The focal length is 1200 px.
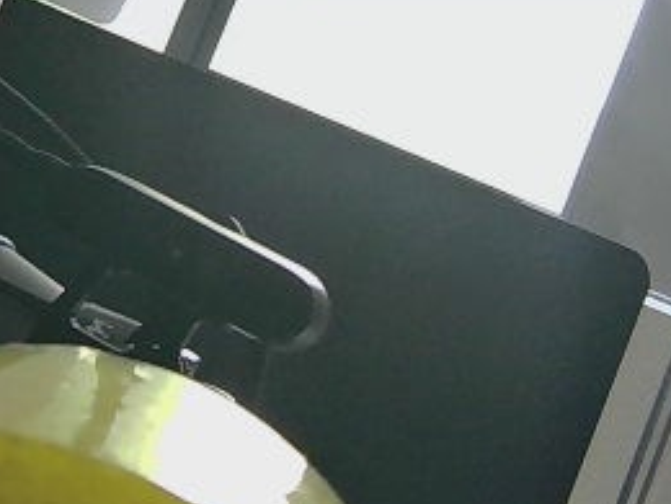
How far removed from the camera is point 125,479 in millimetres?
112

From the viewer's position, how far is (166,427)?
0.127m

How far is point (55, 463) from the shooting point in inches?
4.44

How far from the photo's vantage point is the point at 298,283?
0.398 metres

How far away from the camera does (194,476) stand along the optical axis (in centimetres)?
11.8

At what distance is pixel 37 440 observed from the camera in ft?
0.372
